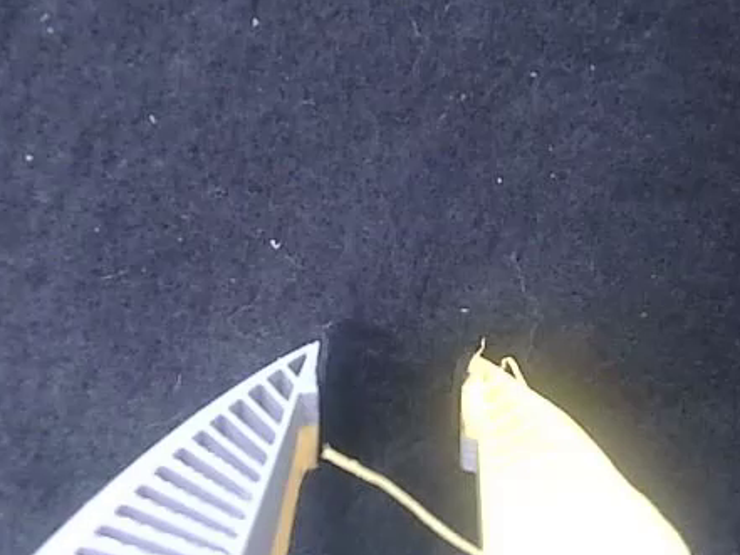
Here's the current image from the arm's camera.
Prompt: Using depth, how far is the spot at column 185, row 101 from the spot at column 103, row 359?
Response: about 4.8 centimetres

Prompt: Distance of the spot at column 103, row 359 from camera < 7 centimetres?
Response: no

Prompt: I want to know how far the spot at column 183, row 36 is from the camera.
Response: about 13.5 centimetres

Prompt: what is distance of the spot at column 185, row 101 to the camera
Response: about 13.6 centimetres

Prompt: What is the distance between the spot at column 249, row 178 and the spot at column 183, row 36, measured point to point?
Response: about 2.8 centimetres

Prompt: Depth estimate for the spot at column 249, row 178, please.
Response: about 13.5 centimetres

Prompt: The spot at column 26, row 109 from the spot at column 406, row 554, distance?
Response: about 10.3 centimetres

